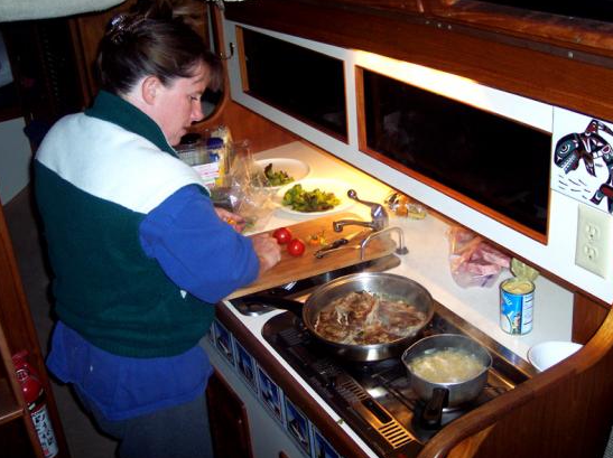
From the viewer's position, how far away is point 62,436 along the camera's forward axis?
8.34ft

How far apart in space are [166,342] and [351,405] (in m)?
0.50

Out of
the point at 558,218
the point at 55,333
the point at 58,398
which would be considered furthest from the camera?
the point at 58,398

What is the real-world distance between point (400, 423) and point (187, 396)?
637 mm

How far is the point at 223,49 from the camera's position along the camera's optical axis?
2.55 meters

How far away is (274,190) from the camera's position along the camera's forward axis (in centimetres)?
252

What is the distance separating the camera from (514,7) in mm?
1157

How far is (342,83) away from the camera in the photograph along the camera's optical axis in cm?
187

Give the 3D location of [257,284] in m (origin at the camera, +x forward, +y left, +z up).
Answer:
(1.91, 0.14, -0.15)

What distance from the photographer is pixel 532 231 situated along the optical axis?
1.34 metres

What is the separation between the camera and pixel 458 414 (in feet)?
4.58

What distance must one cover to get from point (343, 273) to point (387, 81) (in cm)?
59

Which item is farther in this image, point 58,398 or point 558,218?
point 58,398

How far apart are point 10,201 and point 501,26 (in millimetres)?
4534

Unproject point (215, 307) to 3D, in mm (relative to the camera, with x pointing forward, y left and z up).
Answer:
(1916, 249, -215)

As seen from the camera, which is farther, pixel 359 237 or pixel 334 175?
pixel 334 175

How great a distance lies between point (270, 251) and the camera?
1.93 meters

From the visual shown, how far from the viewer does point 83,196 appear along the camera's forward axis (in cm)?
150

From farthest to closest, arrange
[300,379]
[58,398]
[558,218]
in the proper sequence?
[58,398] > [300,379] > [558,218]

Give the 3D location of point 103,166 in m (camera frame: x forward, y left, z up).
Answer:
(1.47, 0.43, 0.13)

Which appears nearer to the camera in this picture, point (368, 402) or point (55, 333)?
point (368, 402)

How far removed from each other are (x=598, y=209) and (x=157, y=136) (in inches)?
37.0

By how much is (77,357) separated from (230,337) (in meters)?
0.40
